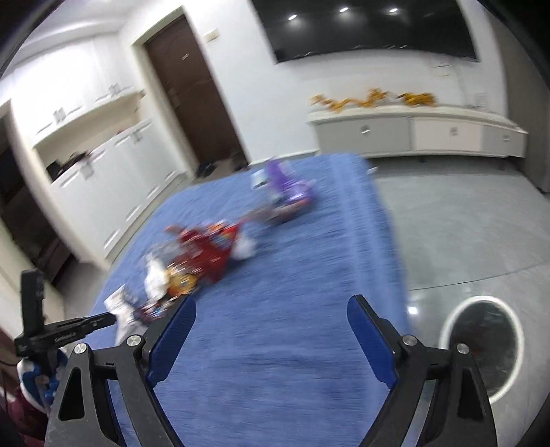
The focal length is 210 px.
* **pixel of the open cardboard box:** open cardboard box not found
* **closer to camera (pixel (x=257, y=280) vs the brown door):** pixel (x=257, y=280)
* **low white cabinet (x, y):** (x=413, y=134)
